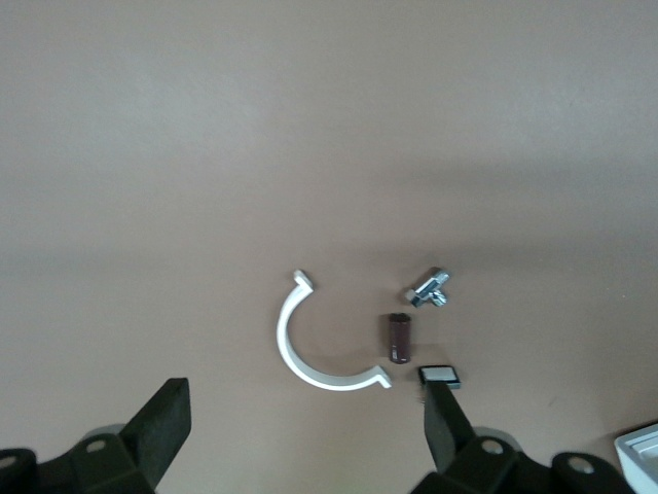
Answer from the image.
Q1. Which sits closer to the camera, pixel [180, 444] or the white C-shaped clip at [295, 364], in this frame?
A1. pixel [180, 444]

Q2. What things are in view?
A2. A white curved piece, a shiny metal fitting, a dark brown cylinder, a small black-and-grey rectangular item, part of a white object at the right edge, and two black gripper fingers.

Q3. Range to pixel [122, 74]?
A3. 17.8 in

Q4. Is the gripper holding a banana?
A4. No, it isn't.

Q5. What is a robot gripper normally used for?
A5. Grasping and moving objects.

